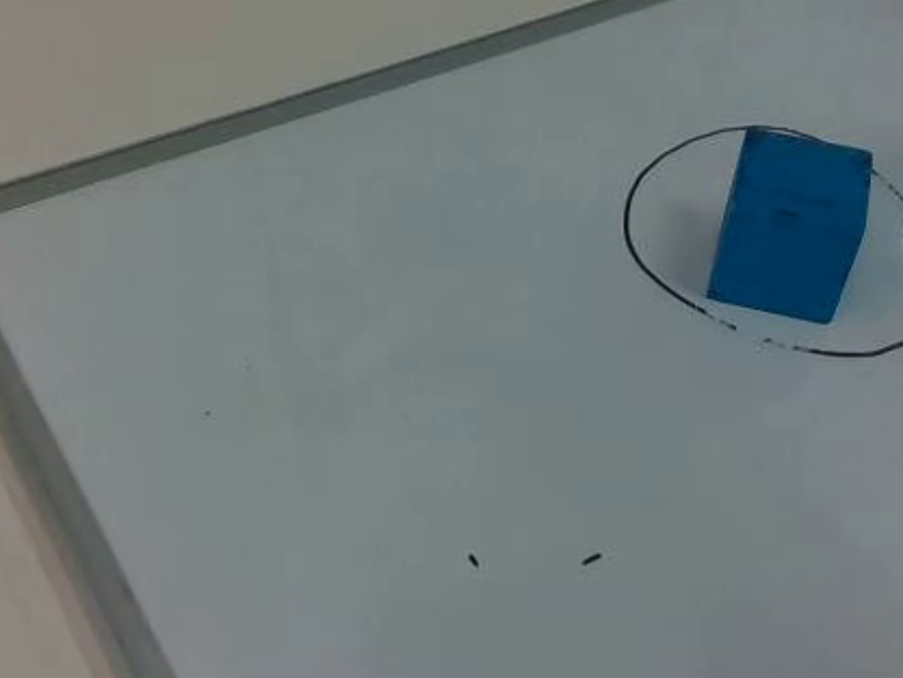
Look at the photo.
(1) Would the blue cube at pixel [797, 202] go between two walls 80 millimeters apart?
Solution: Yes
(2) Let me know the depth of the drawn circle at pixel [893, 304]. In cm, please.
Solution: 54.1 centimeters
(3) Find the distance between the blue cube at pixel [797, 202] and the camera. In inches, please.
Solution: 19.6 inches
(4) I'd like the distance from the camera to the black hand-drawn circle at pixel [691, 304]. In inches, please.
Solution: 21.1 inches
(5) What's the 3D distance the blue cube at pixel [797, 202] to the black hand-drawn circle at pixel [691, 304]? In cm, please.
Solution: 6.1 centimeters
